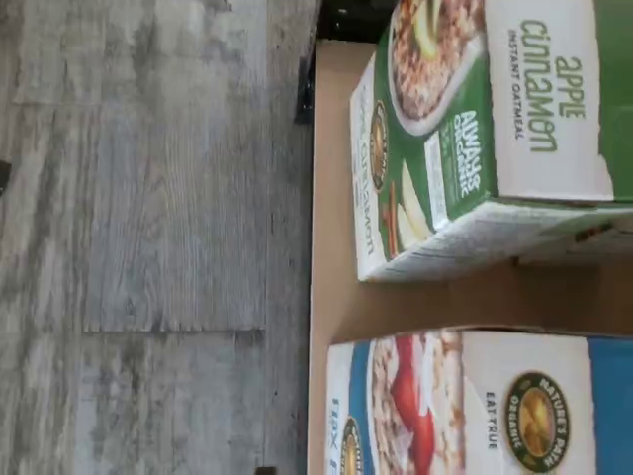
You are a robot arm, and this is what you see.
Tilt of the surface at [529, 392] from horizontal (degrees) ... 3°
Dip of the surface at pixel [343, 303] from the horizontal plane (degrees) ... 2°
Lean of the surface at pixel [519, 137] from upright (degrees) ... 87°
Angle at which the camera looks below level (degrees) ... 75°
